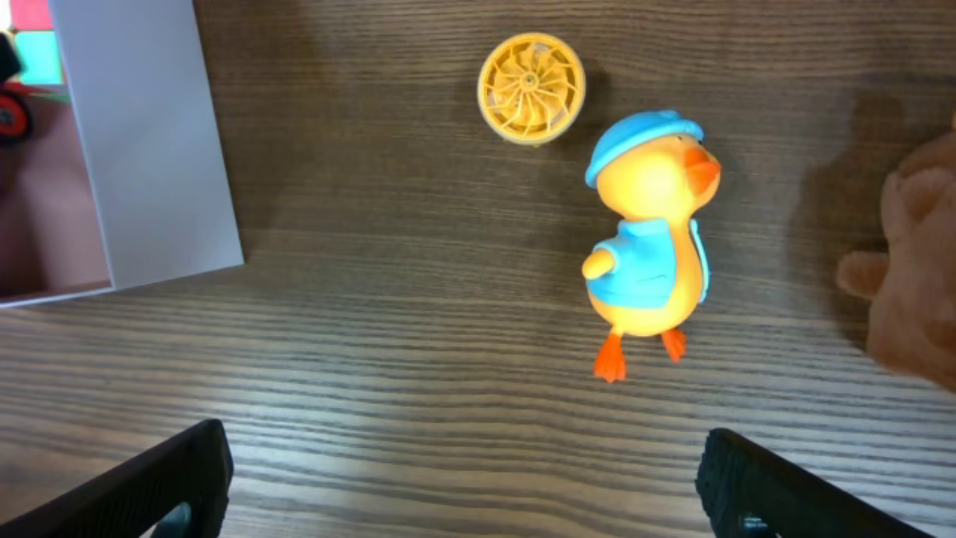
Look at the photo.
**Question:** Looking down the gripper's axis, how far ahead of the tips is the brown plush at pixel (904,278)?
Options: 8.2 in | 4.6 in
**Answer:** 4.6 in

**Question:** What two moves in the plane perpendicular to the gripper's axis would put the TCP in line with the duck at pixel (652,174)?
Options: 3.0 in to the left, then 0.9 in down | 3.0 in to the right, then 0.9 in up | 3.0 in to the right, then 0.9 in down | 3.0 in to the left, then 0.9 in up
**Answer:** 3.0 in to the right, then 0.9 in up

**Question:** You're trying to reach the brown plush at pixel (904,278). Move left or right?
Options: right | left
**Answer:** right

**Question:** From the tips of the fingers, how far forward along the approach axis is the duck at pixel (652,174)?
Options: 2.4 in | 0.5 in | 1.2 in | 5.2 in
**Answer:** 5.2 in

